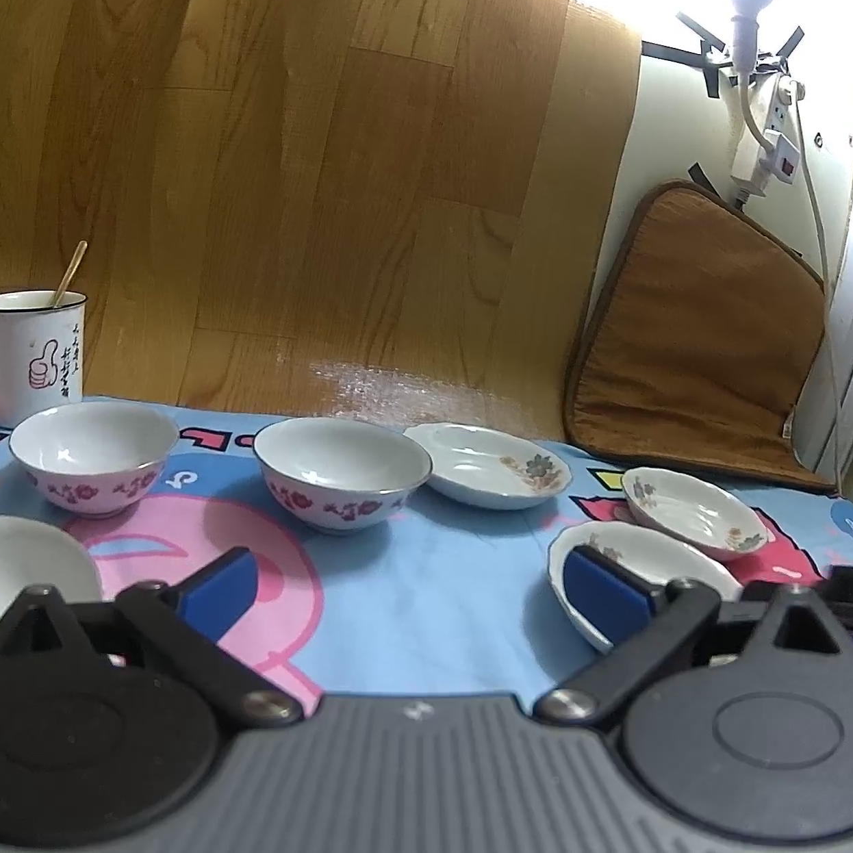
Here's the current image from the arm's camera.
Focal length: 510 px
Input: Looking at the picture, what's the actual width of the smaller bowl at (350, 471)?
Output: 8.2 centimeters
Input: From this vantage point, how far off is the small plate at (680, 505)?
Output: 35.4 centimeters
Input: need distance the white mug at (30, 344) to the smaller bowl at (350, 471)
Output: 23.2 centimeters
